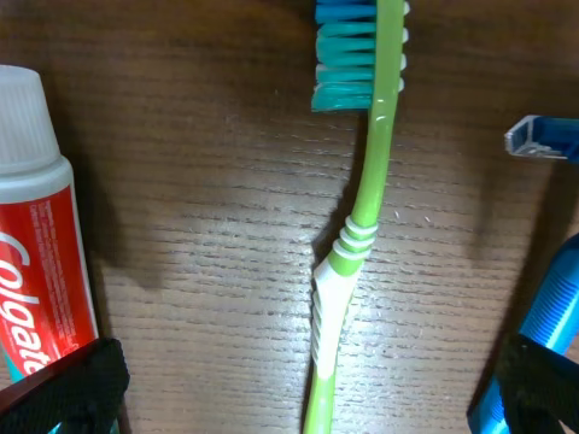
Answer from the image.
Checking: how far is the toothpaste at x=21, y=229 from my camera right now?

About 8.1 centimeters.

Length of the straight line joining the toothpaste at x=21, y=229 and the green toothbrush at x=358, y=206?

About 7.2 centimeters.

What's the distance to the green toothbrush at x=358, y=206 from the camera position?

About 9.3 centimeters.

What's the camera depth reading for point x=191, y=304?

About 11.6 centimeters.

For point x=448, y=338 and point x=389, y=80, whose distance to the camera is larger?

Point x=448, y=338.

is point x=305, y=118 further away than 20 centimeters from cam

No.

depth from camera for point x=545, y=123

About 8.2 centimeters.

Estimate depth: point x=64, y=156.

About 9.6 centimeters.

